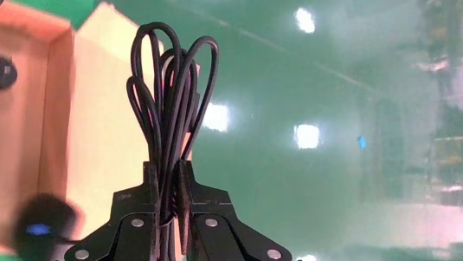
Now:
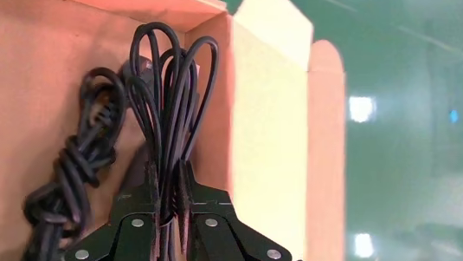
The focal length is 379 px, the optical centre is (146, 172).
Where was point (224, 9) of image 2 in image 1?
[69, 27]
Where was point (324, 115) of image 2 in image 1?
hidden
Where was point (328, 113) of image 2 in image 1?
hidden
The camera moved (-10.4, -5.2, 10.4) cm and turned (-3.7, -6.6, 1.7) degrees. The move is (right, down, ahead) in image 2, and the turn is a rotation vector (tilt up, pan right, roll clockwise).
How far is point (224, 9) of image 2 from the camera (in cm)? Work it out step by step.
Same point in image 1: (69, 27)
Lens distortion: small
Corrected for the turn = (69, 27) rotated by (3.7, 6.6, -1.7) degrees = (108, 3)
Parallax in x = 108 - 224 = -116 px
Pixels from centre = 108 - 146 = -38 px
Depth = (focal length * move right - pixels from centre * move ahead) / parallax = (379 * (-10.4) - (-38) * 10.4) / (-116) = (-3941.6 - (-395.2)) / (-116) = -3546.4 / (-116) = 30.6 cm
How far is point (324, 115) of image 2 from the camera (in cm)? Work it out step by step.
Same point in image 1: hidden, so can't triangulate
Depth: about 44.3 cm
